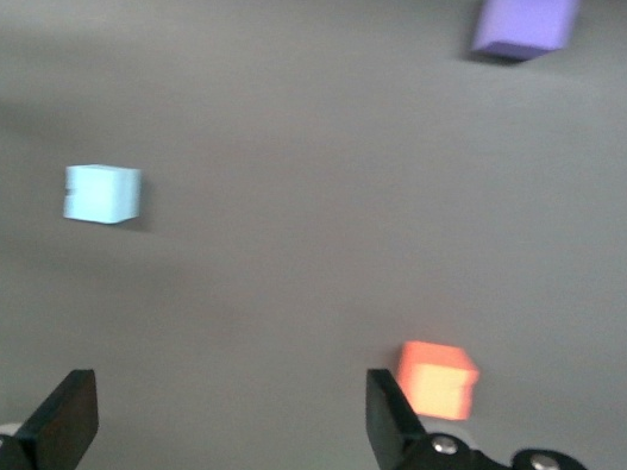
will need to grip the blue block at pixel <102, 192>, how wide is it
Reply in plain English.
0.085 meters
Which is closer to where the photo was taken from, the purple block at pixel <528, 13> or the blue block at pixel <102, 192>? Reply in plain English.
The purple block is nearer.
